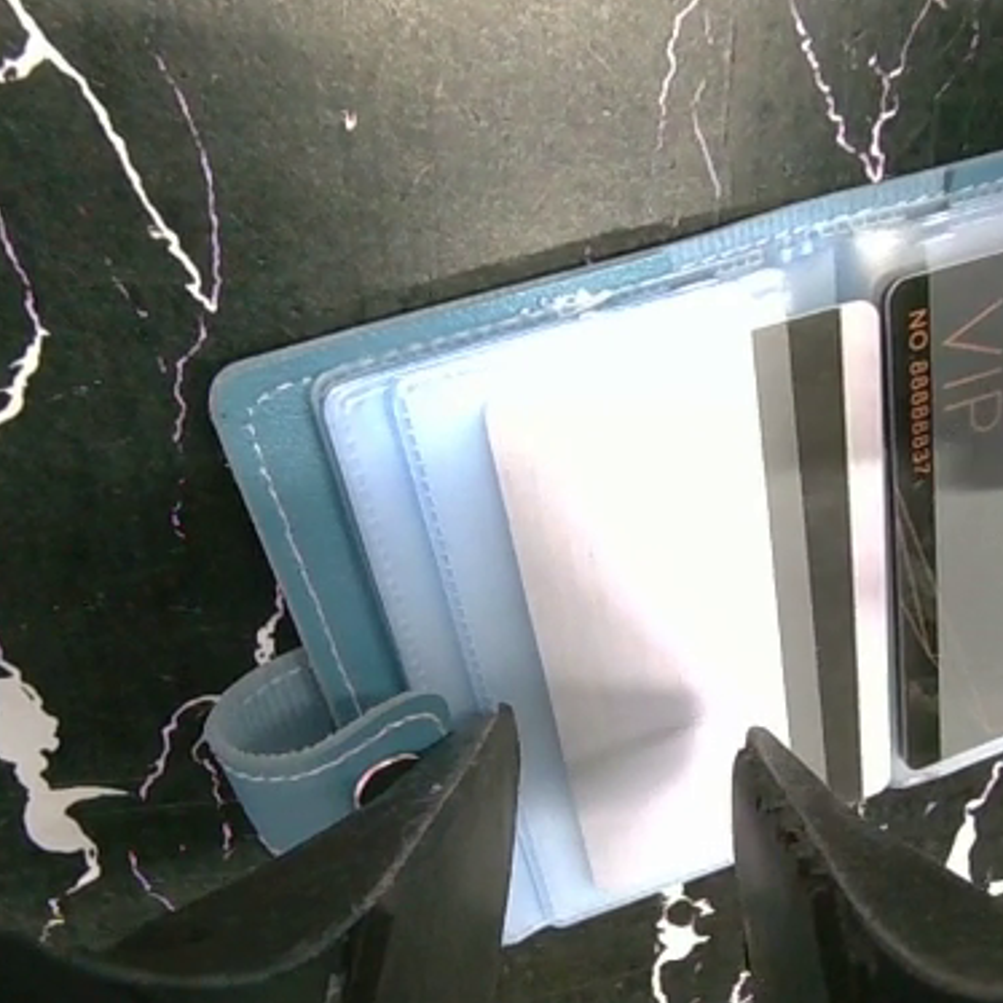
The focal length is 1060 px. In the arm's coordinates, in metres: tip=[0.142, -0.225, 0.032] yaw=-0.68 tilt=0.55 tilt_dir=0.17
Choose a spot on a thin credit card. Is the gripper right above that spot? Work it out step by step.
Thin credit card: pixel (816, 366)
Going straight down, the gripper lands at: (600, 722)
Error right in the image ≈ 0.033 m
Error up in the image ≈ 0.050 m
Image right, in the arm's axes = (cos(yaw), sin(yaw)) = (cos(-0.68), sin(-0.68)) = (0.778, -0.629)
Image up, in the arm's axes = (-sin(yaw), cos(yaw)) = (0.629, 0.778)
Move = error right × image right + error up × image up = 0.033 × (0.778, -0.629) + 0.050 × (0.629, 0.778) = (0.057, 0.018) m
Goal = tip + move = (0.142, -0.225) + (0.057, 0.018) = (0.199, -0.207) m
Length of the move = √(0.057² + 0.018²) = 0.060 m
Lined up (within 0.02 m)? 0.060 ≥ 0.02, so no
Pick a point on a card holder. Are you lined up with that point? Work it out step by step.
Card holder: pixel (602, 500)
Going straight down, the gripper lands at: (600, 722)
Error right in the image ≈ 0.001 m
Error up in the image ≈ 0.035 m
Image right, in the arm's axes = (cos(yaw), sin(yaw)) = (cos(-0.68), sin(-0.68)) = (0.778, -0.629)
Image up, in the arm's axes = (-sin(yaw), cos(yaw)) = (0.629, 0.778)
Move = error right × image right + error up × image up = 0.001 × (0.778, -0.629) + 0.035 × (0.629, 0.778) = (0.023, 0.027) m
Goal = tip + move = (0.142, -0.225) + (0.023, 0.027) = (0.165, -0.198) m
Length of the move = √(0.023² + 0.027²) = 0.035 m
Lined up (within 0.02 m)? 0.035 ≥ 0.02, so no
